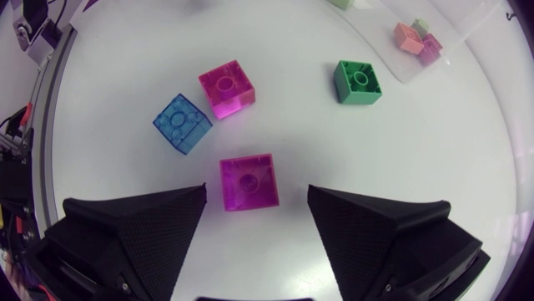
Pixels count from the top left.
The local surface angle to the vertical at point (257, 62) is 90°.
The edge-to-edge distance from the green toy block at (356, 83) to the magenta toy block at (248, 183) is 3 inches.
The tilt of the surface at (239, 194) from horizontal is 2°.
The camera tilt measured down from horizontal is 76°.
